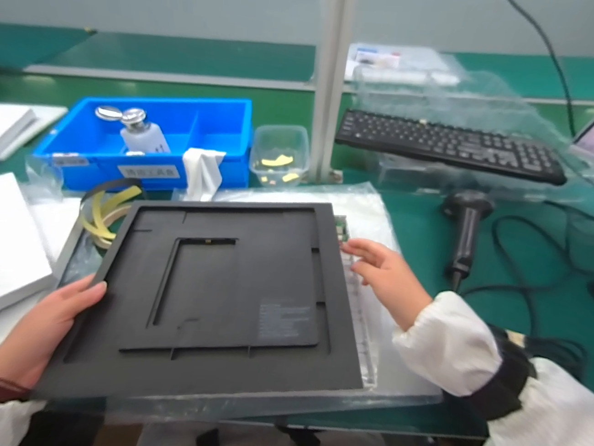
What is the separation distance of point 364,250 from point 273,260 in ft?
0.402

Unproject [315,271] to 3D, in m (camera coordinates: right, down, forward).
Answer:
(0.024, 0.061, 0.328)

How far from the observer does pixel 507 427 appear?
22.1cm

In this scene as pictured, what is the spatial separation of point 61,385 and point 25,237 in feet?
0.927

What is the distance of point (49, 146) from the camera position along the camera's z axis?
1.616 feet

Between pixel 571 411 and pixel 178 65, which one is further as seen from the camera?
pixel 178 65

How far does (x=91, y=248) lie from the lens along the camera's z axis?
42.4cm

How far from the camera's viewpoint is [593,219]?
49.0cm

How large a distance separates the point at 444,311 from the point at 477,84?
0.885 meters

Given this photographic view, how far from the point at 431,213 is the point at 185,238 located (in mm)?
446

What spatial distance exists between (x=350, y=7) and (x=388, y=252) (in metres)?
0.306

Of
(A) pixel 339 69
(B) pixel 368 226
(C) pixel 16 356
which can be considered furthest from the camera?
(B) pixel 368 226

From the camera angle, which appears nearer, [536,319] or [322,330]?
[322,330]

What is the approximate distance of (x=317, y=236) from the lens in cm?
36.5

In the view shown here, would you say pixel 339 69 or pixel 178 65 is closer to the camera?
pixel 339 69

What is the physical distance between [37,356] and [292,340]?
24.3 centimetres

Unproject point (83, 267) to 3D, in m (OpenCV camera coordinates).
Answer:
(-0.331, 0.070, 0.402)

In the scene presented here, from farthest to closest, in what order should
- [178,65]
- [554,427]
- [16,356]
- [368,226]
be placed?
[178,65] → [368,226] → [16,356] → [554,427]

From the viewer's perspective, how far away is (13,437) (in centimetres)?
22.8

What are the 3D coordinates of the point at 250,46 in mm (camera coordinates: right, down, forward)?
(-352, -1339, 1963)

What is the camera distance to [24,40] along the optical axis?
97.1cm

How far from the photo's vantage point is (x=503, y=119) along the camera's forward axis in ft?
2.266

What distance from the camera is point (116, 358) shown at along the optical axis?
26.0 centimetres
